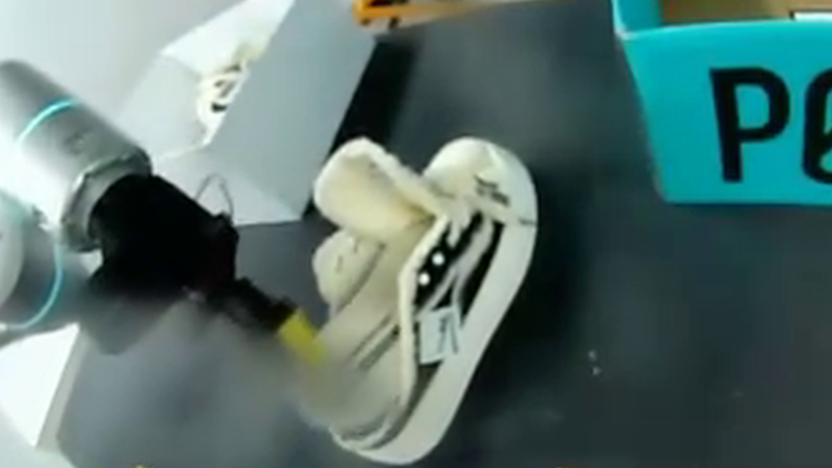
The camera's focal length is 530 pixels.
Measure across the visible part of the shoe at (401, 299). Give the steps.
Actual size: about 13.3 cm
Opposite edges: (324, 295), (509, 306)
Size in pixels = sqrt((509 - 324)^2 + (306 - 295)^2) = 185 px
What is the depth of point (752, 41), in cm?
18.5
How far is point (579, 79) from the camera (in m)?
0.429
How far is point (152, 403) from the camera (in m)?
0.603
